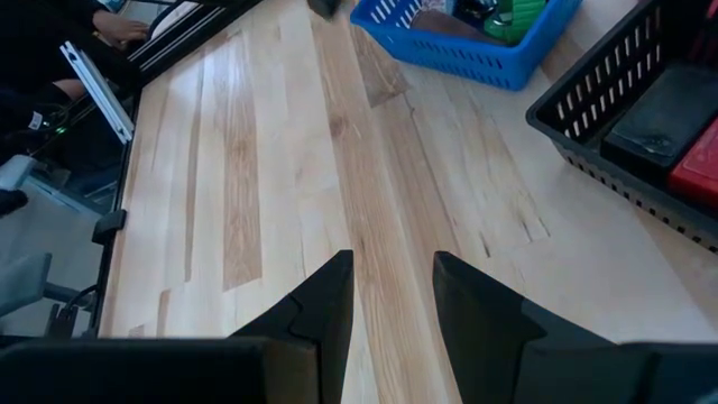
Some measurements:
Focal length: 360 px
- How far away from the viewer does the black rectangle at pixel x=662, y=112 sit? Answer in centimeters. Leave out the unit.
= 19.9
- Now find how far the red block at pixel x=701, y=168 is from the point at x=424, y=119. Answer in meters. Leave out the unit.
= 0.172
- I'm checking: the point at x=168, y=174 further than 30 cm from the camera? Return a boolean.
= True
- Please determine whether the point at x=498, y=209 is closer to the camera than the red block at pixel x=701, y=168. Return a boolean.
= False
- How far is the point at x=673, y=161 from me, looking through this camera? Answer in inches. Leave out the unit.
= 7.3
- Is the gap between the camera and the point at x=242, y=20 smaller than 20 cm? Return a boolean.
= False
